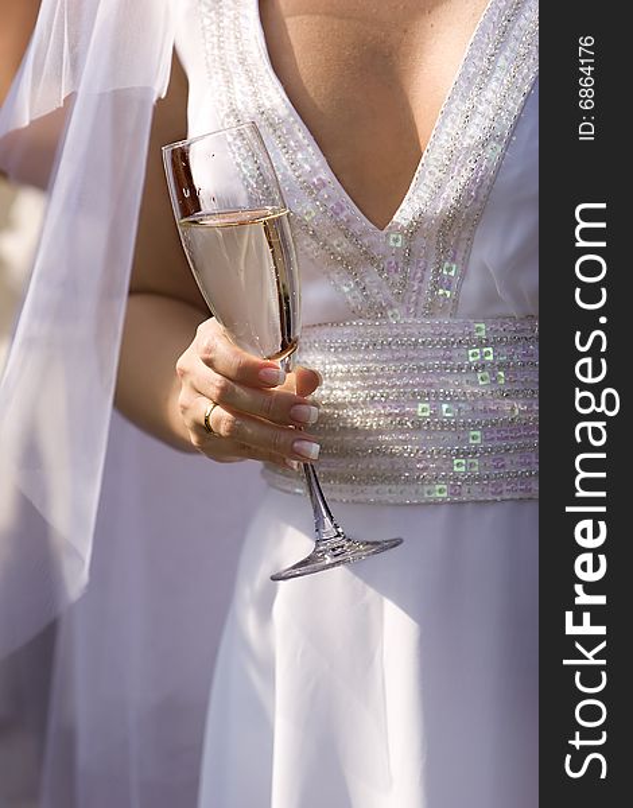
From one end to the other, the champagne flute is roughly 213 millimeters.
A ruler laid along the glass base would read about 66 millimeters.
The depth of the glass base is 1008 millimeters.
